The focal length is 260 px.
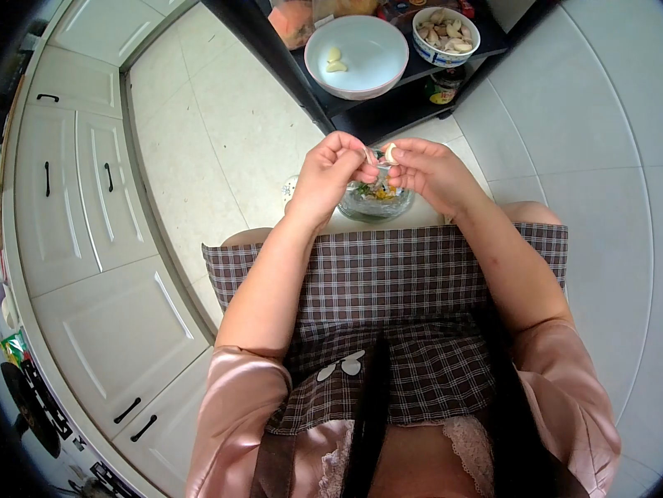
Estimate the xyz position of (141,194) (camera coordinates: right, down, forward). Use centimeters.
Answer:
(-94.4, -25.4, 97.2)

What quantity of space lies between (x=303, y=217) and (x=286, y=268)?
0.203 ft

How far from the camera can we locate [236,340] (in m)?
0.299

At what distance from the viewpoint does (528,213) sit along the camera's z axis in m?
0.307

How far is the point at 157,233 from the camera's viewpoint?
3.096ft

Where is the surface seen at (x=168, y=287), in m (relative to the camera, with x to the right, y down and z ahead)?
(-0.659, 0.160, 0.864)

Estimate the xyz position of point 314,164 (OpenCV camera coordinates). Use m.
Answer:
(-0.019, -0.093, 0.271)

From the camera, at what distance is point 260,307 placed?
0.293 meters

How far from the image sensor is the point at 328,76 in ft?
0.985

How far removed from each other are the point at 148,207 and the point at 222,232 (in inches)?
18.58

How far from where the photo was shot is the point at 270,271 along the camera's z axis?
0.288 metres

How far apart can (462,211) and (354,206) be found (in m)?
0.450

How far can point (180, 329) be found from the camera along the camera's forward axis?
0.805 metres

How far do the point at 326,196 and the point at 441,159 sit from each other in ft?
0.449

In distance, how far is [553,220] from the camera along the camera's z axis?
0.905ft

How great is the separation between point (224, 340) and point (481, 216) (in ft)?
1.171

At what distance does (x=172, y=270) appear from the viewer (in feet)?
3.115

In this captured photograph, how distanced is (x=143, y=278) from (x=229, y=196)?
526 mm
